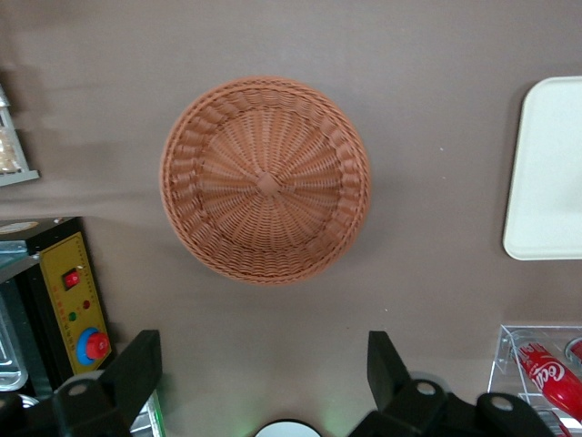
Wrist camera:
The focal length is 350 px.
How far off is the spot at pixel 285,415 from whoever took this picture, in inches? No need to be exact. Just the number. 27
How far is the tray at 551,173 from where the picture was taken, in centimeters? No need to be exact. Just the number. 52
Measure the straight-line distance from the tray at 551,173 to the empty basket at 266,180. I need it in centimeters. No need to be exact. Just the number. 42
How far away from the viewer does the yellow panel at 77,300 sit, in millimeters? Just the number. 551
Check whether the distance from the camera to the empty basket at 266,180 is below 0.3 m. no
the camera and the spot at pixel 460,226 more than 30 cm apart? yes
